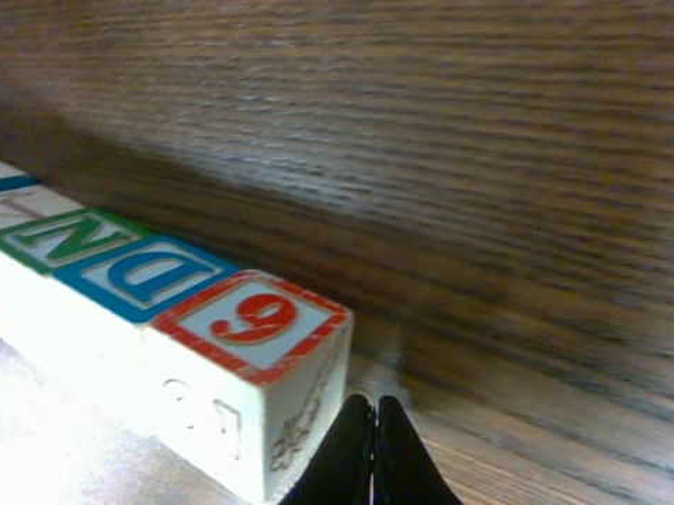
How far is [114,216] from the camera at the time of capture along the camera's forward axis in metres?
0.133

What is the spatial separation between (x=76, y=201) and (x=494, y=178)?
12.6cm

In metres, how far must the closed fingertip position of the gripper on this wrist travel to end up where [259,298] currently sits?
0.034

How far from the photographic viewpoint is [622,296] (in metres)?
0.068

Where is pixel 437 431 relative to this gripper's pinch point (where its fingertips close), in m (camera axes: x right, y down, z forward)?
(0.015, 0.004, 0.002)

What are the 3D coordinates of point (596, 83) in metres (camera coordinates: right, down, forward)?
(0.036, -0.024, 0.061)

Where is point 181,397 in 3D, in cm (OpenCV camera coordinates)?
(-3.0, 2.8, 9.0)

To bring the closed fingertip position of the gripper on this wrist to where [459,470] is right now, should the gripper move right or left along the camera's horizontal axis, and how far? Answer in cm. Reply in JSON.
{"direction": "right", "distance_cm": 2.0}

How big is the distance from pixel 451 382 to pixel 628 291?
38 mm

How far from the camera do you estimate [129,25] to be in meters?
0.106

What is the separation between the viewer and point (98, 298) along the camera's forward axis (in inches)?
3.82

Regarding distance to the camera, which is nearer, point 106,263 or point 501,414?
point 501,414

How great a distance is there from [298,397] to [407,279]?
31 mm

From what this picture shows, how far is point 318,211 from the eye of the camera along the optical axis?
9.4 centimetres

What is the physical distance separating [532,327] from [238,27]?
0.261 ft

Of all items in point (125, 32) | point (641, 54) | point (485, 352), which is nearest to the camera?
point (641, 54)

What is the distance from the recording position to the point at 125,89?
0.374ft

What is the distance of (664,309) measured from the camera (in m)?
0.065

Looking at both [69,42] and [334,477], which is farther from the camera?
[69,42]

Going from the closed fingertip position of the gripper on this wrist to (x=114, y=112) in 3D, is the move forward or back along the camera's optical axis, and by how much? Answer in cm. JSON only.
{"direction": "forward", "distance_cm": 2.5}

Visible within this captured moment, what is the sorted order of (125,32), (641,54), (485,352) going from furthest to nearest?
(125,32) → (485,352) → (641,54)

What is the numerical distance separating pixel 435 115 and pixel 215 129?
0.052 meters

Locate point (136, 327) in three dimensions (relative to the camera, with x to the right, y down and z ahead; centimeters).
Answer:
(-3.8, 1.4, 9.0)

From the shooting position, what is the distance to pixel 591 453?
79mm

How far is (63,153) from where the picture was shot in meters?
0.138

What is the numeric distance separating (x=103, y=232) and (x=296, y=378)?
7.3 centimetres

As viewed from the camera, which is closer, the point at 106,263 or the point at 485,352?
the point at 485,352
